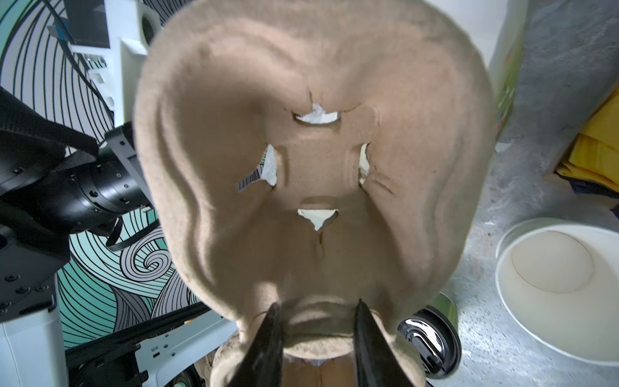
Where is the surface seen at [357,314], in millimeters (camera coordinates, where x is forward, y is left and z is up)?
(84, -16, -44)

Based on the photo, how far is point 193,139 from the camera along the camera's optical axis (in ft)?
0.213

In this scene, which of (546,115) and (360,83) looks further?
(546,115)

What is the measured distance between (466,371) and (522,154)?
0.331 meters

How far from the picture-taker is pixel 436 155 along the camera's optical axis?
6.8 centimetres

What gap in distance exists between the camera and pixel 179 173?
0.215 ft

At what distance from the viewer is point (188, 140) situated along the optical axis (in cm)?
6.3

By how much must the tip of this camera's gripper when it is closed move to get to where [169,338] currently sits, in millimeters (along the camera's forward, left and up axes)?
(268, 246, -179)

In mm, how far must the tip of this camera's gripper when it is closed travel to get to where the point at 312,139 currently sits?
75

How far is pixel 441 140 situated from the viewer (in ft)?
0.216

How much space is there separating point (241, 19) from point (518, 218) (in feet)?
1.388

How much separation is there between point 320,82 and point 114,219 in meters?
0.252

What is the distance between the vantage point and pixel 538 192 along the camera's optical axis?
309mm

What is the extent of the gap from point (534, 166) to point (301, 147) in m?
0.381

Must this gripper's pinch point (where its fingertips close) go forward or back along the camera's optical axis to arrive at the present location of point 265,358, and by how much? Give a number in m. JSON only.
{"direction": "back", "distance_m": 0.030}

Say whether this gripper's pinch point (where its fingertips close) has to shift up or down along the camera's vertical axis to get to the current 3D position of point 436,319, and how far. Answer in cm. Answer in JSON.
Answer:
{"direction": "down", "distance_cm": 10.8}

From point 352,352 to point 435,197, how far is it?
66mm

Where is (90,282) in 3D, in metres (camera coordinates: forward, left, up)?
(0.511, 0.530, -0.201)

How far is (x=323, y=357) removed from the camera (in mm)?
90

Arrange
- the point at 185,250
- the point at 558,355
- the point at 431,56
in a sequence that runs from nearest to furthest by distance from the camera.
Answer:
the point at 431,56 < the point at 185,250 < the point at 558,355

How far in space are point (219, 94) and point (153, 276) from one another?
736 millimetres

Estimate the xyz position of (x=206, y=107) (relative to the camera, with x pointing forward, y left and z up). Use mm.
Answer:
(64, 32, 23)

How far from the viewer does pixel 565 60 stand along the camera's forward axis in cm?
29.8

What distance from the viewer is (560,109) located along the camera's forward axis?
0.981 ft

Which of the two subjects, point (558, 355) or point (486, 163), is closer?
point (486, 163)

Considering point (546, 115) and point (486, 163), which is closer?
point (486, 163)

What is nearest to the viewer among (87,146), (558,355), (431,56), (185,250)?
(431,56)
